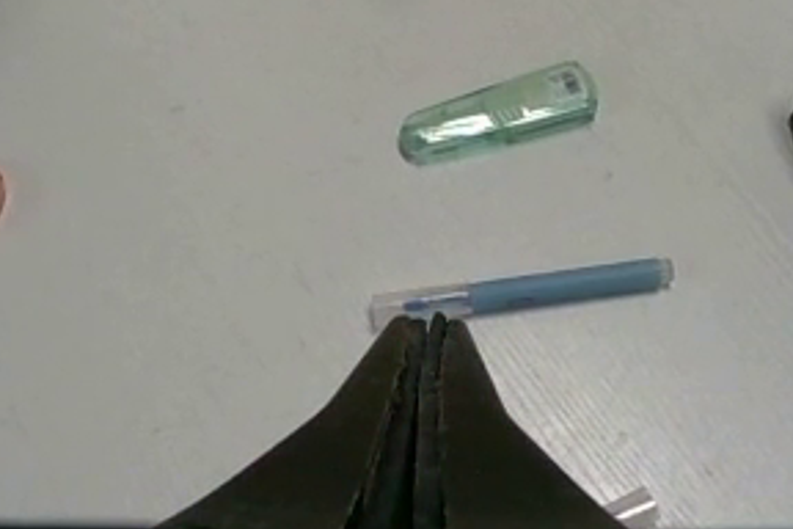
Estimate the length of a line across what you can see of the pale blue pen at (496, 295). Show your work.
Real span: about 12.0 cm
Opposite edges: (369, 312), (672, 272)
Span in pixels = sqrt((672 - 369)^2 + (312 - 272)^2) = 306 px
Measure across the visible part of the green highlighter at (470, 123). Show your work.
Real span: about 8.4 cm
Opposite edges: (401, 143), (592, 88)
Span in pixels = sqrt((592 - 401)^2 + (143 - 88)^2) = 199 px
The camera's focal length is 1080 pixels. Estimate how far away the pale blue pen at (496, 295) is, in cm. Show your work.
Distance from the camera = focal length * real span / span in pixels = 1080 * 12.0 / 306 = 42.4 cm
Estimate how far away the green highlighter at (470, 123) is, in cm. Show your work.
Distance from the camera = focal length * real span / span in pixels = 1080 * 8.4 / 199 = 45.6 cm
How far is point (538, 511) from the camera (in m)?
0.08
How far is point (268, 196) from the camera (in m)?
0.45
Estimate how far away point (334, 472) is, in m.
0.09
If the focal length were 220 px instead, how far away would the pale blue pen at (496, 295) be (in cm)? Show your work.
Distance from the camera = focal length * real span / span in pixels = 220 * 12.0 / 306 = 8.6 cm
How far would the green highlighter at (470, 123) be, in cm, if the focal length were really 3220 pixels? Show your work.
Distance from the camera = focal length * real span / span in pixels = 3220 * 8.4 / 199 = 135.9 cm
